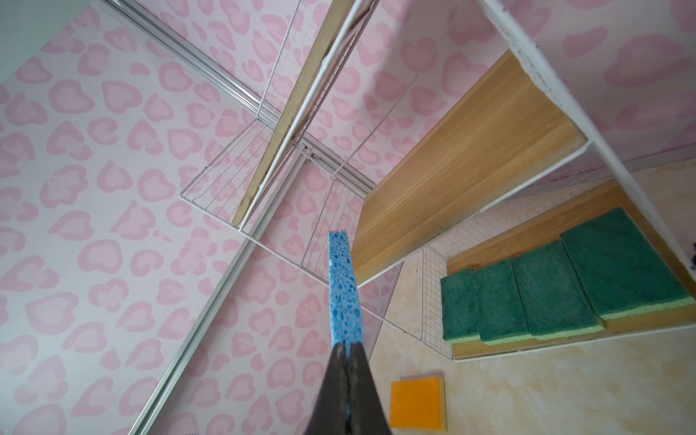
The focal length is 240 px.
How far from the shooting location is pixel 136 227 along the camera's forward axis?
0.54 meters

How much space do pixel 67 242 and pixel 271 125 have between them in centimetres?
48.9

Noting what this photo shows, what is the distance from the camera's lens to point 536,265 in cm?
35.3

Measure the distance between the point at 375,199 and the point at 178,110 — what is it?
54.0 centimetres

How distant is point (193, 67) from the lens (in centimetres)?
61.4

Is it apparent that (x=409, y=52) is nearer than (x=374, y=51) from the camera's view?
Yes

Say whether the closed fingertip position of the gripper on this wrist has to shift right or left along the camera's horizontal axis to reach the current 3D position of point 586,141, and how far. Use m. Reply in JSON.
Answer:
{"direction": "right", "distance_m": 0.154}

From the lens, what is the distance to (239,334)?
587 millimetres

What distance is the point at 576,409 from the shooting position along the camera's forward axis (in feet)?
0.89

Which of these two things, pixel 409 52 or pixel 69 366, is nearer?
pixel 409 52

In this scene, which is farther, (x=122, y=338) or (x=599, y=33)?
(x=122, y=338)

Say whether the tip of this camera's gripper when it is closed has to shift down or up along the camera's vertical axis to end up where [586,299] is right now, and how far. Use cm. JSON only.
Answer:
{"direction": "down", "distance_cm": 3.8}

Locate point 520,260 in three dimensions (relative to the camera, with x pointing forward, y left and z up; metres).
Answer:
(0.378, -0.271, -0.060)

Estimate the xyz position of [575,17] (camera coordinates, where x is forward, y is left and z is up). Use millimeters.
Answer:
(274, -258, 212)

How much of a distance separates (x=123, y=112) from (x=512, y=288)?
84.3cm

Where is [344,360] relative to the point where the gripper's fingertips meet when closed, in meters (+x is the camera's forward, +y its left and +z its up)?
(-0.012, -0.001, 0.006)

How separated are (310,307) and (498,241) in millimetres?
472

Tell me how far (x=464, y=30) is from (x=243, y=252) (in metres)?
0.57

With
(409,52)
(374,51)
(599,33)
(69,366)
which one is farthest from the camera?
(69,366)

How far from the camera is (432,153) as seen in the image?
12.43 inches

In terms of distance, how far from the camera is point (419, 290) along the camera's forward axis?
0.58 meters

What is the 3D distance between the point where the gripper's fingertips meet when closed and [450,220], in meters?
0.16

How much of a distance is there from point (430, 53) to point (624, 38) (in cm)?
21.3

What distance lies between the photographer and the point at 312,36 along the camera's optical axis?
44.3 centimetres

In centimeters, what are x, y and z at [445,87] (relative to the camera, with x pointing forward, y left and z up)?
(40.7, -16.7, 20.5)

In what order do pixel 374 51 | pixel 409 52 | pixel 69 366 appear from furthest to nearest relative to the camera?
pixel 69 366
pixel 374 51
pixel 409 52

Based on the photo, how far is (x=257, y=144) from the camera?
66.0cm
